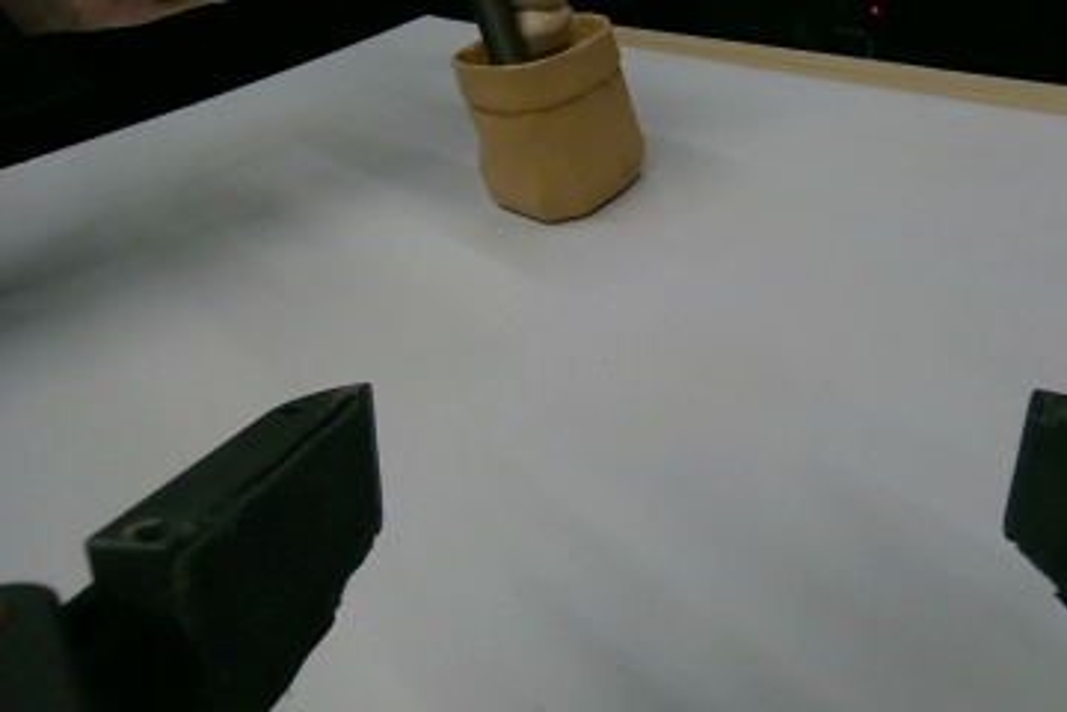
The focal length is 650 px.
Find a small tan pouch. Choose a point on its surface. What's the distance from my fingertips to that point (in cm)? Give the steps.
Where the fingertips would meet: pixel (678, 393), depth ≈ 11.2 cm
Small tan pouch: pixel (552, 105), depth ≈ 28.3 cm
Ahead = object depth - fingertip depth = 28.3 - 11.2 = 17.1 cm
Right of the fingertips ≈ -4.2 cm
Down from the fingertips ≈ -11.7 cm
Straight-line distance = √(ahead² + right² + down²) = √(17.1² + (-4.2)² + (-11.7)²) = 21.1 cm
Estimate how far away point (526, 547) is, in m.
0.19
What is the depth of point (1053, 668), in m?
0.14
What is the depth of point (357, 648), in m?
0.17
